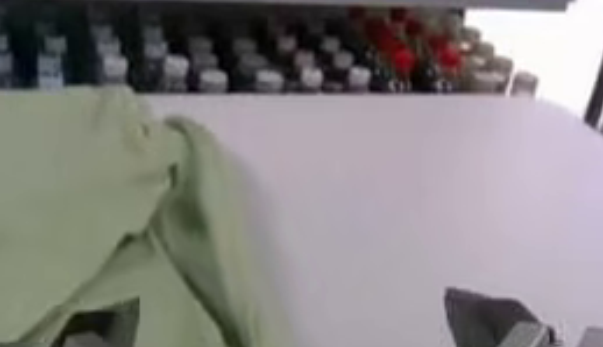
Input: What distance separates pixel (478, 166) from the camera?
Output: About 44.5 centimetres from the camera.
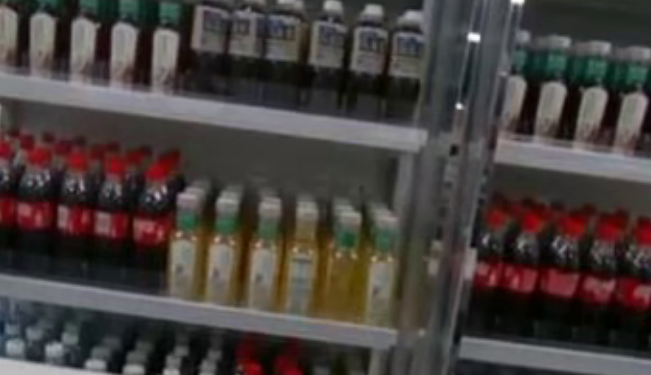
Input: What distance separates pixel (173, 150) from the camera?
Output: About 133.1 centimetres from the camera.
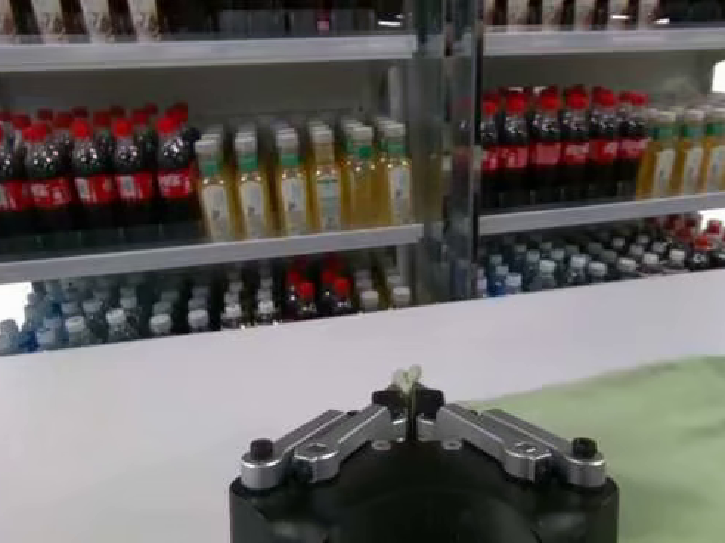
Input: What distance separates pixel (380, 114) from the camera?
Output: About 126.9 centimetres from the camera.
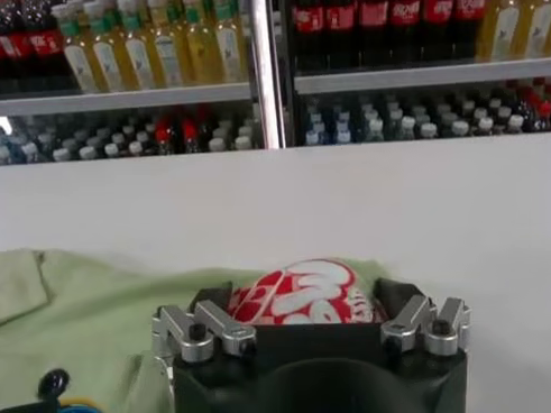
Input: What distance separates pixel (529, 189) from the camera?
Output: About 29.5 centimetres from the camera.
